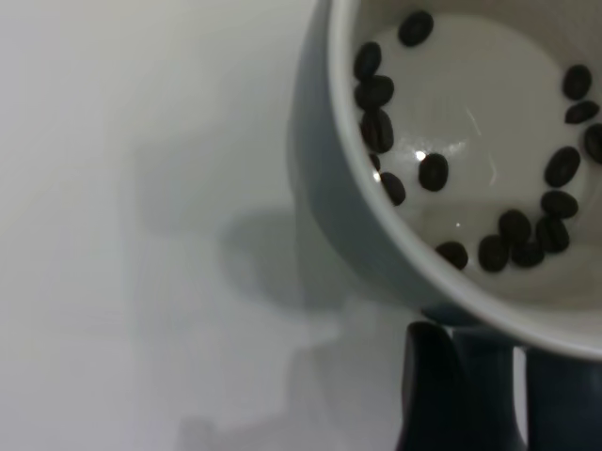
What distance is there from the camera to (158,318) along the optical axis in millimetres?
195

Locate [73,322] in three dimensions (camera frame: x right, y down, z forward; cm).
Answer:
(-7.9, 3.1, 19.5)

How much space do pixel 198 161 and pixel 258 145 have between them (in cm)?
2.1

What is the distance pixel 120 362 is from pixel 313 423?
0.068 meters

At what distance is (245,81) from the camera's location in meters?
0.192

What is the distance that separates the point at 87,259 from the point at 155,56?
0.236 feet

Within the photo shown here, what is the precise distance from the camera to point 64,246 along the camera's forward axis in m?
0.195

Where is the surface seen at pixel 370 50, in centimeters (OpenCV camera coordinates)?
(2.0, -5.9, 18.6)

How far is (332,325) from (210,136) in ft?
0.247

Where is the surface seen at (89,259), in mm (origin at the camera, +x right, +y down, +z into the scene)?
(-73, 9, 195)

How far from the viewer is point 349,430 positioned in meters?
0.190

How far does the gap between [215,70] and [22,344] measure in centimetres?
11.3

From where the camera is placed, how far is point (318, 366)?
0.625 ft

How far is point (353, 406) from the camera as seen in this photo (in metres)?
0.190

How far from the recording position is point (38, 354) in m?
0.196

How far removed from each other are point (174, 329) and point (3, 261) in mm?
62

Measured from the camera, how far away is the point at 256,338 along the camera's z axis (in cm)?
19.2

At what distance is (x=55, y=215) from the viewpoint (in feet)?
0.641
